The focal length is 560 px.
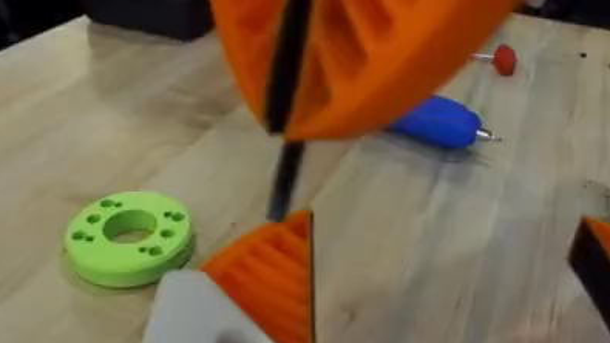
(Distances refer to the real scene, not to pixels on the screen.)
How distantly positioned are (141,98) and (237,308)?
1.664ft

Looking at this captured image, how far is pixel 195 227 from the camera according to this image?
438 mm

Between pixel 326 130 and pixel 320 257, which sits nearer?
pixel 326 130

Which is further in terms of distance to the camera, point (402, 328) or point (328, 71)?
point (402, 328)

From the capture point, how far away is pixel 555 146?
0.572 metres

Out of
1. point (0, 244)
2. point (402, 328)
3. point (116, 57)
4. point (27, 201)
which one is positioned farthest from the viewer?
point (116, 57)

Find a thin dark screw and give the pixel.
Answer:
(281,189)

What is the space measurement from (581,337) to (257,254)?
0.289 metres

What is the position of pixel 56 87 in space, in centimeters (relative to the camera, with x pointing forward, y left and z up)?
(62.1, 27.0, 9.1)

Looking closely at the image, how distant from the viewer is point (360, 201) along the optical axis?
0.478 m

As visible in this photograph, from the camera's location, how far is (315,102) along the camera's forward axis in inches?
4.18

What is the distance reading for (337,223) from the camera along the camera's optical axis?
452 millimetres

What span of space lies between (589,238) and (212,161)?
0.387 m

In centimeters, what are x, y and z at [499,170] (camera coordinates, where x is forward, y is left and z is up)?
(52.8, -18.3, 0.0)

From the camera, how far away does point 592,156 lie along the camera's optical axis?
0.558 m

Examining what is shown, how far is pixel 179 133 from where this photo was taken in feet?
1.819

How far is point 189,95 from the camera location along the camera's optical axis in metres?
0.623

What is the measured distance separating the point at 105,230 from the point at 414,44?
36.1cm
